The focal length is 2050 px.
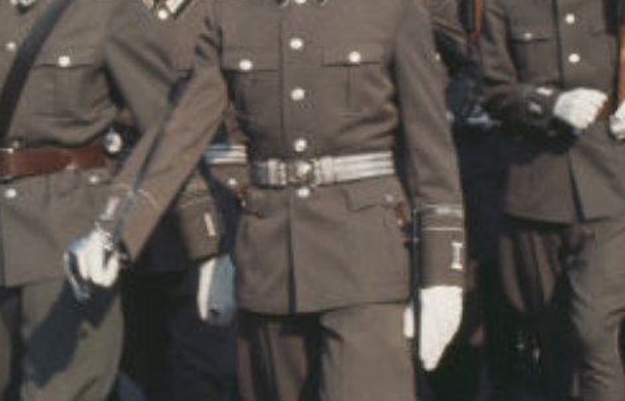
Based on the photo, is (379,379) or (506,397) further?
(506,397)

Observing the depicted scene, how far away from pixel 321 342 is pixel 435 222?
436 millimetres

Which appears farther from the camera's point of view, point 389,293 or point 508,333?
point 508,333

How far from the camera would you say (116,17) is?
17.7ft

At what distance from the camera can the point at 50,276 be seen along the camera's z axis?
5.20m

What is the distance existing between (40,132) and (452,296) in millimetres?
1159

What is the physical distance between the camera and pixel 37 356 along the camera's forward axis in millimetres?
5139

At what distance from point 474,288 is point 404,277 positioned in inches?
130

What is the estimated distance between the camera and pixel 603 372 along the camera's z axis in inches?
258

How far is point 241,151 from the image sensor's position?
6918 mm

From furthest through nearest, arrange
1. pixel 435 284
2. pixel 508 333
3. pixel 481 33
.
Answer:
pixel 508 333
pixel 481 33
pixel 435 284

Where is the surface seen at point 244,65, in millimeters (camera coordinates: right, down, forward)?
(-173, -345, 5246)

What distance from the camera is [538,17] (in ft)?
22.5

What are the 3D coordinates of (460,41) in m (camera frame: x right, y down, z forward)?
(0.60, -0.64, 8.31)

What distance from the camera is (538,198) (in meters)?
6.75

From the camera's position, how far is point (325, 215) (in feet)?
16.9

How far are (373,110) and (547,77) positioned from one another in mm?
1853

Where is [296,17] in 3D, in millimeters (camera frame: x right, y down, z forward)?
(-42, -463, 5203)

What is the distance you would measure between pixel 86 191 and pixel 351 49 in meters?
0.80

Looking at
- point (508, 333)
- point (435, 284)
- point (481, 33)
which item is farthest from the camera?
point (508, 333)

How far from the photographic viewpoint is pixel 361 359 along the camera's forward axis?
197 inches

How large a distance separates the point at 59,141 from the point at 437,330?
1.12 m

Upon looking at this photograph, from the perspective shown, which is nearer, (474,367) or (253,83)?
(253,83)
